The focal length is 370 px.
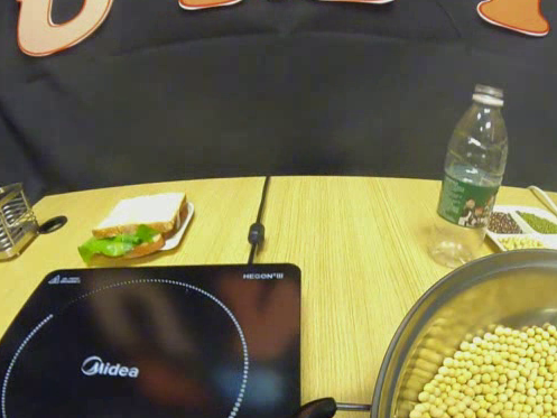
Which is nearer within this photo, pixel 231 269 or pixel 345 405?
pixel 345 405

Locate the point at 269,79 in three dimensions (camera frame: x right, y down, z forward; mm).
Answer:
(-22, -267, 606)

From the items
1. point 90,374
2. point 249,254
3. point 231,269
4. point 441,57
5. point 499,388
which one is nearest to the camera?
point 499,388

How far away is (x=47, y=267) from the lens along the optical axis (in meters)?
0.425

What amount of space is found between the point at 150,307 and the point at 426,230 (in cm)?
36.4

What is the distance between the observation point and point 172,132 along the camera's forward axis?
2.192ft

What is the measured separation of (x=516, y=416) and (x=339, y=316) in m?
0.190

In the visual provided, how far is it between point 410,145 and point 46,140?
29.90 inches

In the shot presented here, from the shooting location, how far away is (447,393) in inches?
6.71

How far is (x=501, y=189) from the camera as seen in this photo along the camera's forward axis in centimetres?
57.2

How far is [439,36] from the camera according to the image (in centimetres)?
50.7

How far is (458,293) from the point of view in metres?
0.191

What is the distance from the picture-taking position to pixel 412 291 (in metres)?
0.339

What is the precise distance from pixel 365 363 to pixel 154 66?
64.1 cm

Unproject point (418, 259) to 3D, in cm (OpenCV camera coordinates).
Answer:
(16.4, 6.3, 39.3)

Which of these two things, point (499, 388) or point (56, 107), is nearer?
point (499, 388)

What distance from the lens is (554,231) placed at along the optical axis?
0.406 m

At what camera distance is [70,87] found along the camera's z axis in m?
0.607

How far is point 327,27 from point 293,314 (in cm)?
54.8

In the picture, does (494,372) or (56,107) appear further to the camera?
(56,107)

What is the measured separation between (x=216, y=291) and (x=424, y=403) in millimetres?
187

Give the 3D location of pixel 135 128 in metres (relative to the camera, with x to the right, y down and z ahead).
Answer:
(-0.286, -0.194, 0.664)

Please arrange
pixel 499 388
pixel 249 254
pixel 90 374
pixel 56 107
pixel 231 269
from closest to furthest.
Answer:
pixel 499 388 → pixel 90 374 → pixel 231 269 → pixel 249 254 → pixel 56 107
